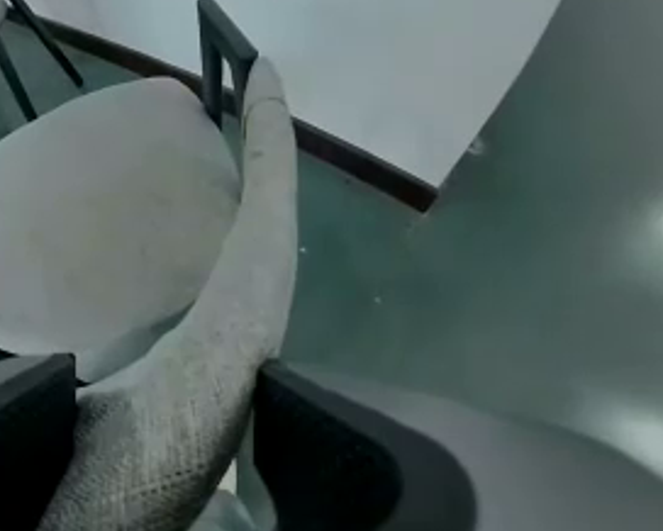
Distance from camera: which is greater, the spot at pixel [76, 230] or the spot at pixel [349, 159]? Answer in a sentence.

Of the spot at pixel [76, 230] and the spot at pixel [349, 159], the camera is farther from the spot at pixel [349, 159].

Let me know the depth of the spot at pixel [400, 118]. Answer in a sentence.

The distance from the camera to the spot at pixel [400, 118] is 0.746 m.

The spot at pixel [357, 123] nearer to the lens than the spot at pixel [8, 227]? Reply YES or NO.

NO

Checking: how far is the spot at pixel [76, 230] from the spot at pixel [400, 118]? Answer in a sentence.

Taking depth into account, the spot at pixel [76, 230] and the spot at pixel [400, 118] are 0.641 m apart.

